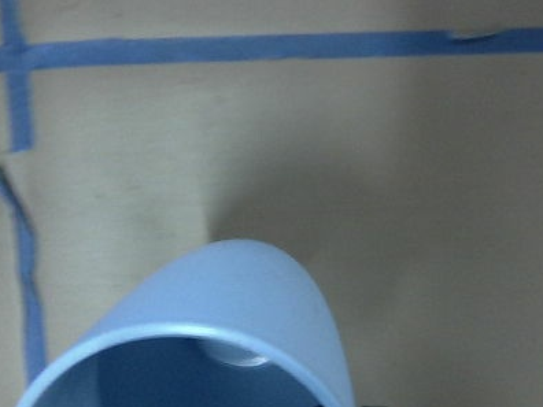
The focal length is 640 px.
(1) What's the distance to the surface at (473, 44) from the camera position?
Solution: 10.1 inches.
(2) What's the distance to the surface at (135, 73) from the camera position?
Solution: 10.4 inches.
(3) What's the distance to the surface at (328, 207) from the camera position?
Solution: 10.7 inches.
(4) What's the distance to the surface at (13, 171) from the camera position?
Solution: 10.8 inches.
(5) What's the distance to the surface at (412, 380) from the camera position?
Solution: 11.2 inches.
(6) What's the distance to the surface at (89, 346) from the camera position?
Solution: 5.1 inches.
